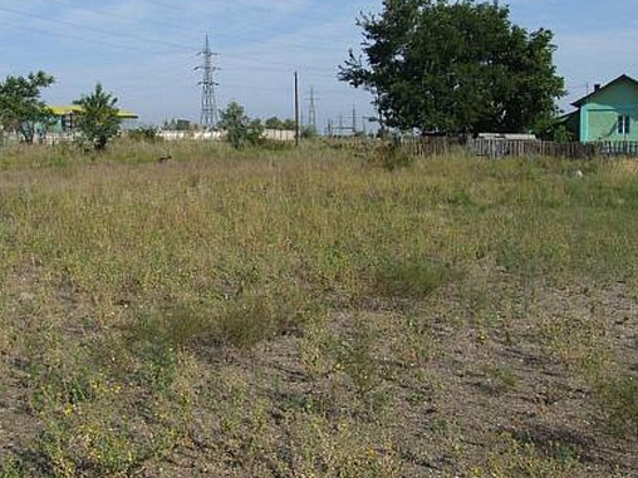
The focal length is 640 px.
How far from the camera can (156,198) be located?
1077 centimetres

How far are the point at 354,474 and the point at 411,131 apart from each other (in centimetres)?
3056

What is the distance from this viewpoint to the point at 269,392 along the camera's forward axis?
12.8 ft

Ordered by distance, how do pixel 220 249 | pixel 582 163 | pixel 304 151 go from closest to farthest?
pixel 220 249 → pixel 582 163 → pixel 304 151

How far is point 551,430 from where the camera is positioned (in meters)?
3.40

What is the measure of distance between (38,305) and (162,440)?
3.02m

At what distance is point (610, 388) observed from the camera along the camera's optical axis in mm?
3516

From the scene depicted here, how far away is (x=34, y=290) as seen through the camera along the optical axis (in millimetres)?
6074

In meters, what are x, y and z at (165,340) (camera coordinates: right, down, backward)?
(-1.08, 0.71, -4.48)

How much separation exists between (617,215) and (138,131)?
26.6 meters

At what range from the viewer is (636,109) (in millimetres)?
34726

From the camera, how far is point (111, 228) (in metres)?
8.47

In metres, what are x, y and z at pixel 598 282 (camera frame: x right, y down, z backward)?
(2.87, 0.45, -6.73)

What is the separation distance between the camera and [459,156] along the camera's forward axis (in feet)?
68.7

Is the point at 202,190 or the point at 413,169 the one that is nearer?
the point at 202,190

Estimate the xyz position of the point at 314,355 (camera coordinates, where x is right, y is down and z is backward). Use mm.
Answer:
(-32, 783, -4335)

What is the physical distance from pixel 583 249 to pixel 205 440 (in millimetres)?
6355

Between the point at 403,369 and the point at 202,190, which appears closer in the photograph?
the point at 403,369

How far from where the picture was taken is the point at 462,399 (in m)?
3.82

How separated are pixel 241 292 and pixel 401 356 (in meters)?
1.99

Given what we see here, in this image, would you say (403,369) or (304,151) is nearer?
(403,369)

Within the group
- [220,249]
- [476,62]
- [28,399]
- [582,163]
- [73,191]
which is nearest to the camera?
[28,399]

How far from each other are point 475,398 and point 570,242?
5.36m
